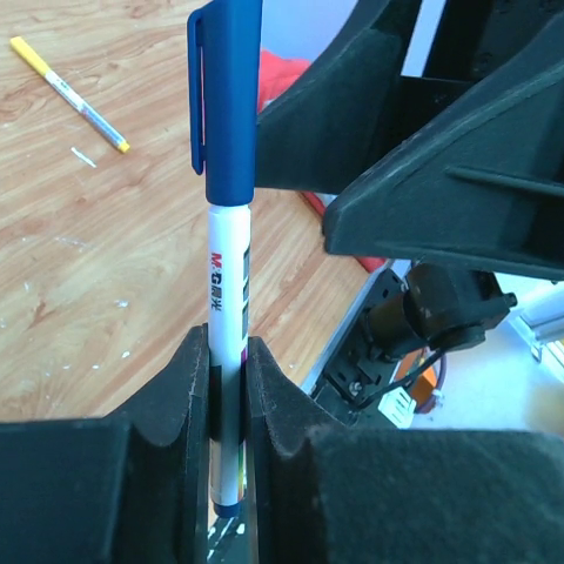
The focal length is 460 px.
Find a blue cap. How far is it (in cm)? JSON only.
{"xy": [227, 95], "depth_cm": 9.0}
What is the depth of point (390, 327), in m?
0.474
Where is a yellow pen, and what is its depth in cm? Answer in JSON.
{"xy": [68, 93], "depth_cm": 42.6}
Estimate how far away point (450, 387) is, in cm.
56.2
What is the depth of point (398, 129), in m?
0.183
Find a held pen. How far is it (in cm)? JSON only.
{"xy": [227, 270], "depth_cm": 10.6}
